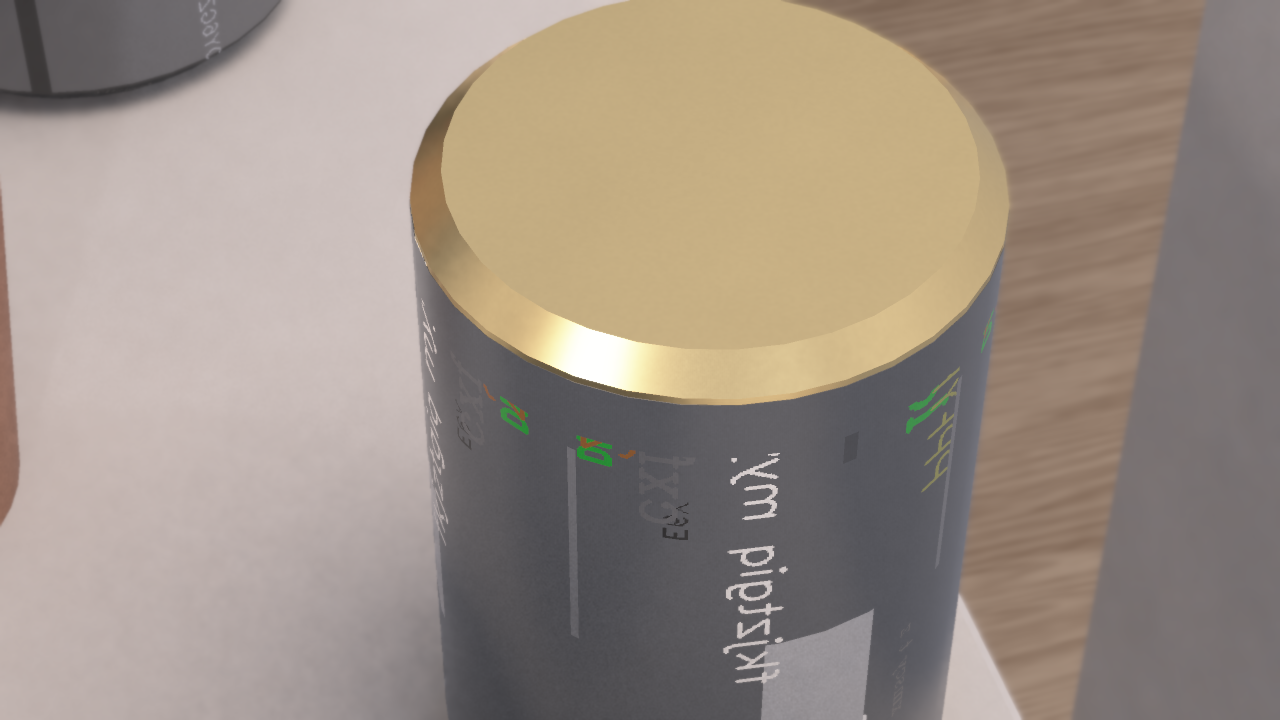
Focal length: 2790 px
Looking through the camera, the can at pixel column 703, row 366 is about 31.9 cm away.
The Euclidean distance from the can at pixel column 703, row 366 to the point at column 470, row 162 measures 4.4 cm.
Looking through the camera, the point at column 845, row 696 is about 36.6 cm away.
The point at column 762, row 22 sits 36.1 cm from the camera.
